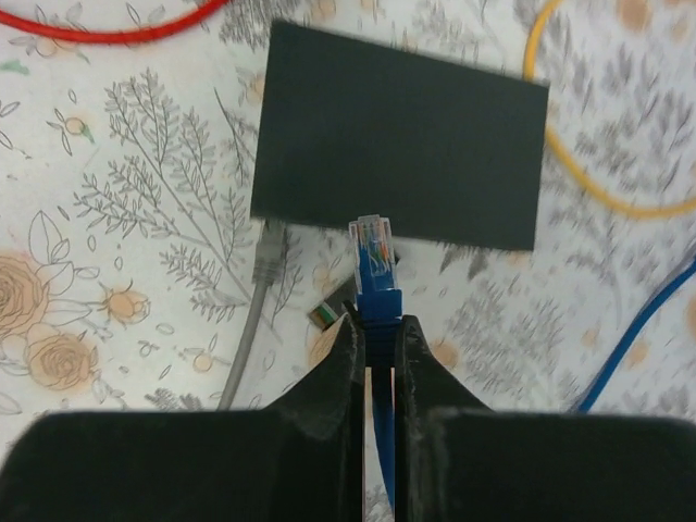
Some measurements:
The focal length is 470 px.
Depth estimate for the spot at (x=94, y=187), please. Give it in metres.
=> approximately 0.240 m
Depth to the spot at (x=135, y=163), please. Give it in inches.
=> approximately 9.6 in
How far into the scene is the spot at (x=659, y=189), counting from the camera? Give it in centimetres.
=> approximately 31.3 cm
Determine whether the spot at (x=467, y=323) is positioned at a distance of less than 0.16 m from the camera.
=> no
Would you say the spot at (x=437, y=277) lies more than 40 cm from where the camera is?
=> no
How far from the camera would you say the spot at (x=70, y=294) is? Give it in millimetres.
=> approximately 238 mm
